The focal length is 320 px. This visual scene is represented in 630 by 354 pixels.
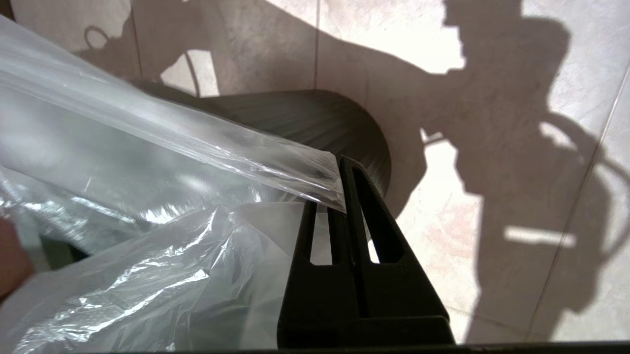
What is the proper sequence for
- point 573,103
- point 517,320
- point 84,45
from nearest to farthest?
point 573,103 → point 517,320 → point 84,45

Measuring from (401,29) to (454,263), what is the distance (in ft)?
0.963

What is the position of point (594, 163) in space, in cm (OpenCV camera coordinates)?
(27.1, -1.4, 30.3)

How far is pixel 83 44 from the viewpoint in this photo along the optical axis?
21.61 inches

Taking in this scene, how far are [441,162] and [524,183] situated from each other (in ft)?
0.286

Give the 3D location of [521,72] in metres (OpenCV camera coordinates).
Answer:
(0.198, -0.102, 0.300)

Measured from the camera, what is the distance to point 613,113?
28.0 centimetres

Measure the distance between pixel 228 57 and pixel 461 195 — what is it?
36.0 cm

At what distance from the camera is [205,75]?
0.471m

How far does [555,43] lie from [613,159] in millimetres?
122

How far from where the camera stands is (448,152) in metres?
0.361

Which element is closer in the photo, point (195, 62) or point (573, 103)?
point (573, 103)

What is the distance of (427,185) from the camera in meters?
0.387

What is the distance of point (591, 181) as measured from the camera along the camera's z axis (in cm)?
30.9

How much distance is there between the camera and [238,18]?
16.54 inches

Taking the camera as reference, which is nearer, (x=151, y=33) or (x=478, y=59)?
(x=478, y=59)

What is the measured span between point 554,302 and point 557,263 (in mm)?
54

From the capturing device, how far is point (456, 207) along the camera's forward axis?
38.1 centimetres

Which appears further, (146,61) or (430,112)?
(146,61)

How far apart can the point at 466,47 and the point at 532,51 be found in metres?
0.057

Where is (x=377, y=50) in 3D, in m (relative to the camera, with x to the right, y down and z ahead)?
(0.070, -0.143, 0.354)

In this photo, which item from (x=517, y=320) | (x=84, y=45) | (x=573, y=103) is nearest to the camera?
(x=573, y=103)

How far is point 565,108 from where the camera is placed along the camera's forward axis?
295mm
